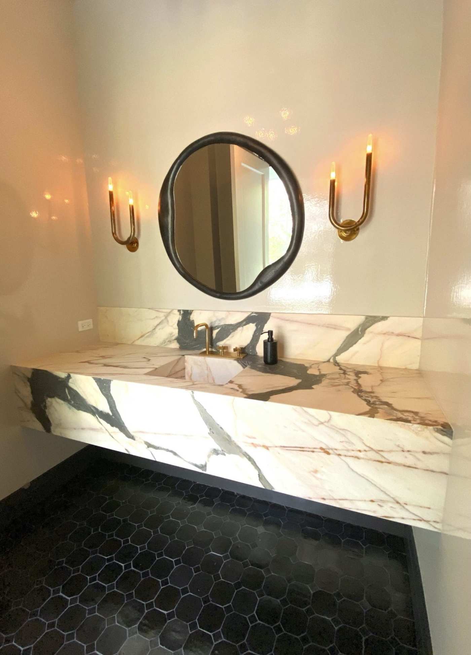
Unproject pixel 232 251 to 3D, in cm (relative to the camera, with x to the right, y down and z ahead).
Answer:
(-2, -41, 178)

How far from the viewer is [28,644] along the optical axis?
3.84 ft

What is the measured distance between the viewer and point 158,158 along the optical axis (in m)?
1.89

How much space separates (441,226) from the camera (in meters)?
1.21

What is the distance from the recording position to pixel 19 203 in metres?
1.74

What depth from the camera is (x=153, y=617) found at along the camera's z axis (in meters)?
1.24

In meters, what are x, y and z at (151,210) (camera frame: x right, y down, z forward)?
(-0.50, -0.69, 1.97)

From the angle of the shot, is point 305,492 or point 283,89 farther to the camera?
point 283,89

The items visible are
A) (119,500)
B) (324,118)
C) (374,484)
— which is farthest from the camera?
(119,500)

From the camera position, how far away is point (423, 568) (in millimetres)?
1217

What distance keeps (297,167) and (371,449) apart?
4.15 ft

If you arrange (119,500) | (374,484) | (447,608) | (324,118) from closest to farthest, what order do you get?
1. (447,608)
2. (374,484)
3. (324,118)
4. (119,500)

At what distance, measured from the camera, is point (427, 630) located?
1078mm

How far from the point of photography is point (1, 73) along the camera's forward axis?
163cm

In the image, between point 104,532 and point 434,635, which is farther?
point 104,532

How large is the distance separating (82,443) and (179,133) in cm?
198

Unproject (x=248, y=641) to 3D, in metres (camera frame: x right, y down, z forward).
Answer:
(0.04, 1.09, 1.16)

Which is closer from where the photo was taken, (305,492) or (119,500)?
(305,492)

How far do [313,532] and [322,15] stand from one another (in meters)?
2.32

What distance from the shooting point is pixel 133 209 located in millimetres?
1983

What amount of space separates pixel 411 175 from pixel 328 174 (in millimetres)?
344

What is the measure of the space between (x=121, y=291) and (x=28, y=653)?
5.56ft

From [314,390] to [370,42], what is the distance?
1.43 meters
